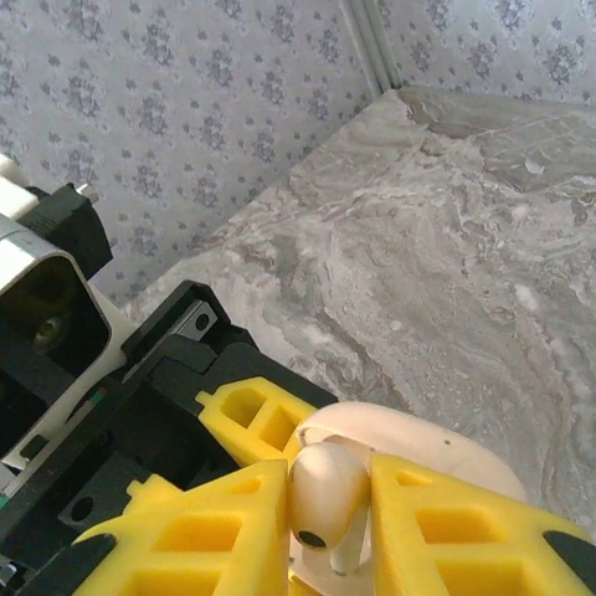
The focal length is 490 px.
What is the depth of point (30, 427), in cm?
11.3
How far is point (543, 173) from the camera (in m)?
0.50
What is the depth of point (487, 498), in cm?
7.3
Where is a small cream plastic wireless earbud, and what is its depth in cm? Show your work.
Pixel: (329, 481)
Opposite edges: (329, 443), (329, 549)
Size in pixels = 549 - 443 = 106 px
Actual size: about 1.8 cm
Distance = focal length * actual size / size in pixels = 490 * 1.8 / 106 = 8.3 cm
